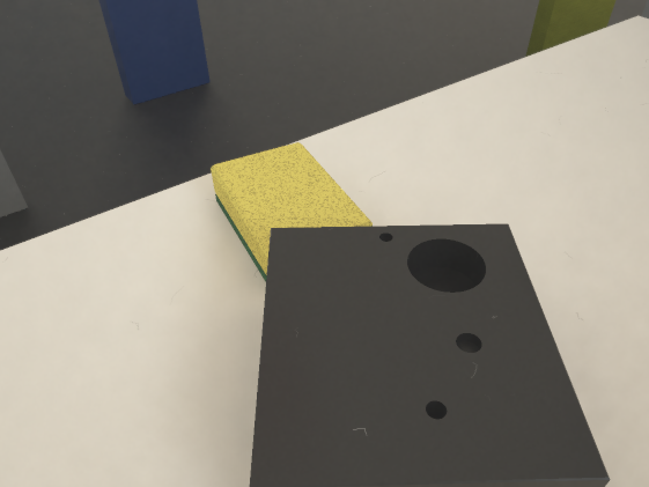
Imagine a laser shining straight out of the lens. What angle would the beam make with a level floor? 41°.
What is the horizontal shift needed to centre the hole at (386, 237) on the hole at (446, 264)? 1 in.
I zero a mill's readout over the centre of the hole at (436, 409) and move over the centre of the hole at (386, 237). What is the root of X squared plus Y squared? 3 in.
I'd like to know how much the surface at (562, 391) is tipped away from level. 0°.
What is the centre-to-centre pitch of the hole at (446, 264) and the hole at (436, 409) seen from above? 3 in.
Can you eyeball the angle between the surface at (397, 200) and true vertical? 90°.
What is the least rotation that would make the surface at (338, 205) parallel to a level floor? 0°.
